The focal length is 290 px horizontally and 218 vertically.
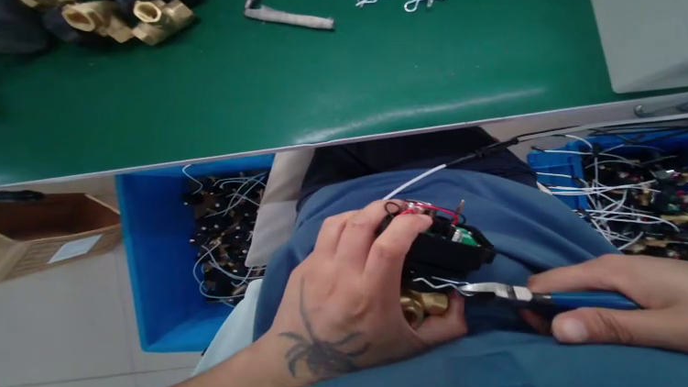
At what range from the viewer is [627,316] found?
0.407ft

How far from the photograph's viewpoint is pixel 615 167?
680mm

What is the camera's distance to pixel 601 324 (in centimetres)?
12.6

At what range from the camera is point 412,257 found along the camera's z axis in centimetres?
16.5

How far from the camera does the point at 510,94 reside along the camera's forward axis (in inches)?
8.10

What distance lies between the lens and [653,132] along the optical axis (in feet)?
1.838

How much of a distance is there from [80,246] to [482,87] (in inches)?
45.14

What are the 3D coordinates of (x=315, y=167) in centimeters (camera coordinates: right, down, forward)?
(-3.8, -4.9, 41.4)

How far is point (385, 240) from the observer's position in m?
0.144

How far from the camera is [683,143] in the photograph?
0.627m

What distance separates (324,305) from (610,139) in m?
0.827

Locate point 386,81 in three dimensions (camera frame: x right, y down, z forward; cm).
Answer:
(3.4, -12.0, 22.1)

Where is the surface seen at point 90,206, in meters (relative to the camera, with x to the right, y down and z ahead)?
(-0.928, 0.057, 1.203)

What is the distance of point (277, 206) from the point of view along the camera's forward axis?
1.645 ft

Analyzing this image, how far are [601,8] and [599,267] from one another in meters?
0.253
